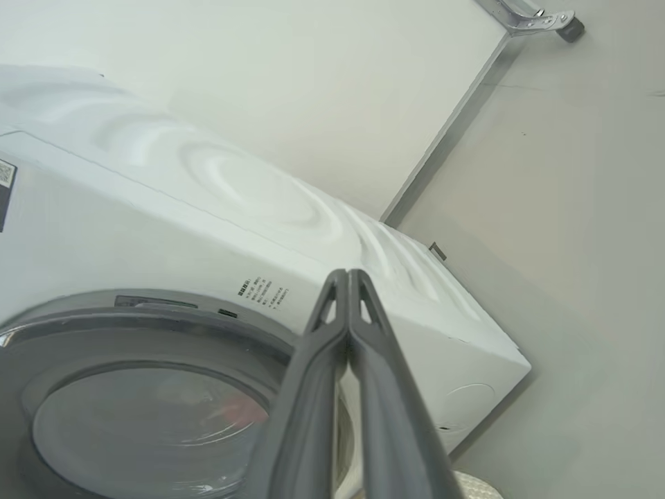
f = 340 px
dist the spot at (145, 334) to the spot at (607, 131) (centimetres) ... 75.8
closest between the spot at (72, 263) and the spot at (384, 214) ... spot at (72, 263)
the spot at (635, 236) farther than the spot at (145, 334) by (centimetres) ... 13.8
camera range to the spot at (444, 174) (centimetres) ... 99.3
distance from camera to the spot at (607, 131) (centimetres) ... 57.7
